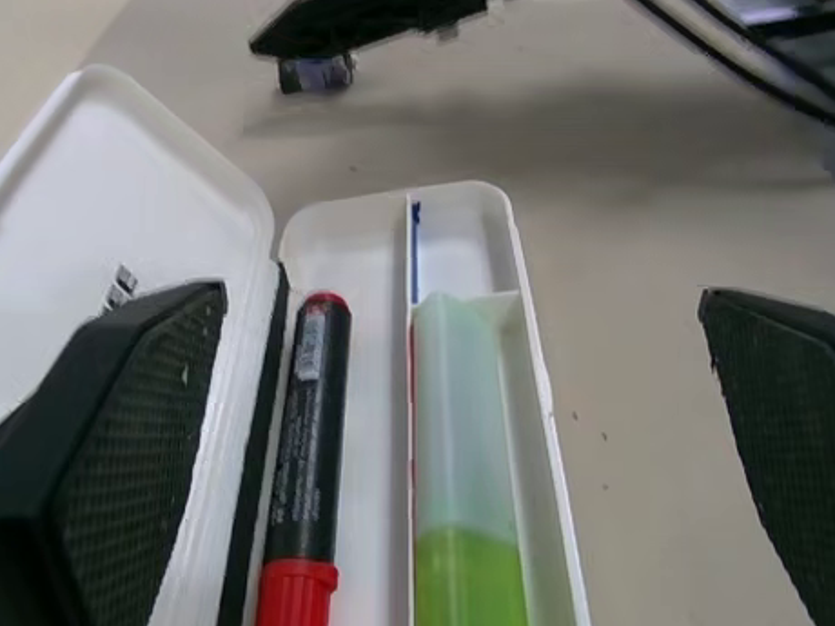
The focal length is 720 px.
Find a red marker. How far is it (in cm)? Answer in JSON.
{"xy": [298, 579], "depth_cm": 17.5}
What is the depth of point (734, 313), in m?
0.095
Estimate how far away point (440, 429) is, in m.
0.198
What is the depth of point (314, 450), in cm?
20.2
